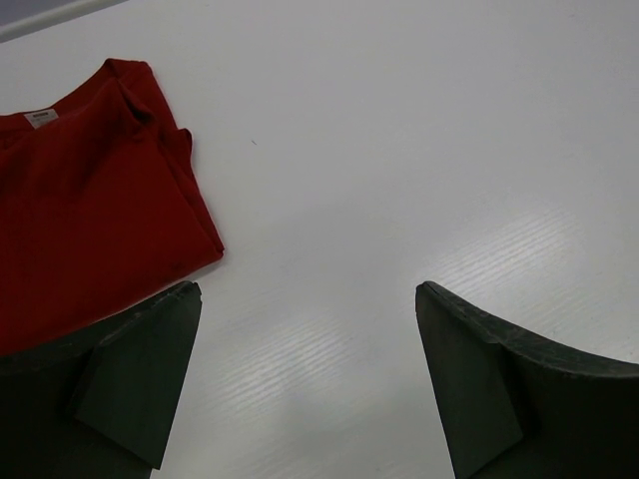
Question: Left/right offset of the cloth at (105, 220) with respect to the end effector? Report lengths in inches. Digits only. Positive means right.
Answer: -6.6

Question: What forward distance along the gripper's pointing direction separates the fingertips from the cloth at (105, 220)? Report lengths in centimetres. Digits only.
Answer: 13.2

